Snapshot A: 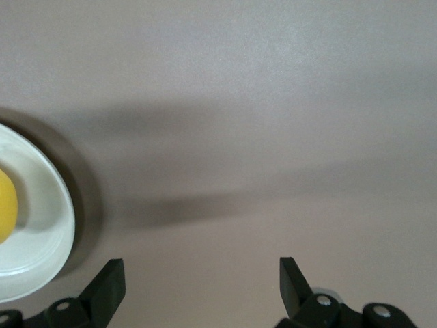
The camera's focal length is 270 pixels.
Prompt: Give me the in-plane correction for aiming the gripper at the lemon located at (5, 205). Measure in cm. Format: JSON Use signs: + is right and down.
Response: {"right_cm": -18, "down_cm": -2}

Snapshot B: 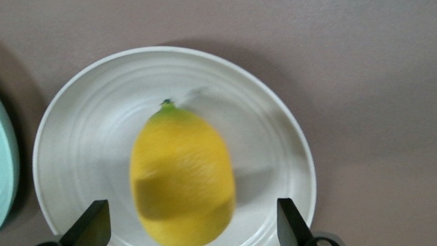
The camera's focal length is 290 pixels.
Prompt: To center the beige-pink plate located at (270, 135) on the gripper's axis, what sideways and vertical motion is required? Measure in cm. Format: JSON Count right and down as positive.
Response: {"right_cm": 5, "down_cm": -3}

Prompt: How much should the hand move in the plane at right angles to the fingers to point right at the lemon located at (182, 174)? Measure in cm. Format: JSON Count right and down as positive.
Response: {"right_cm": -1, "down_cm": -2}

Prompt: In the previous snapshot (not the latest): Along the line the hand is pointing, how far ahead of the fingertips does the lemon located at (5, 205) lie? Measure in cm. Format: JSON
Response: {"answer_cm": 7}

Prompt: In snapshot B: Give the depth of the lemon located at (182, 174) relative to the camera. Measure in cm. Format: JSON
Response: {"answer_cm": 16}

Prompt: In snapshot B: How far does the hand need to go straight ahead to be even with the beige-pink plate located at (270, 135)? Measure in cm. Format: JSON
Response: {"answer_cm": 4}

